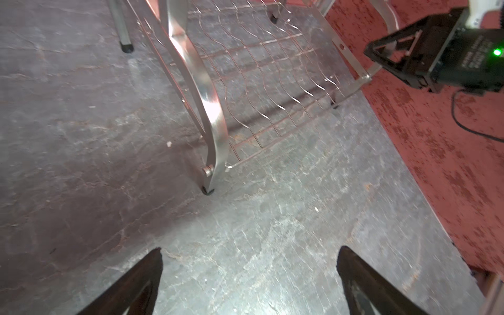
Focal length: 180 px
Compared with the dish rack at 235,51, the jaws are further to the right in the image.
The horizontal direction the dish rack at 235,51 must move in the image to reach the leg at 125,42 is left.
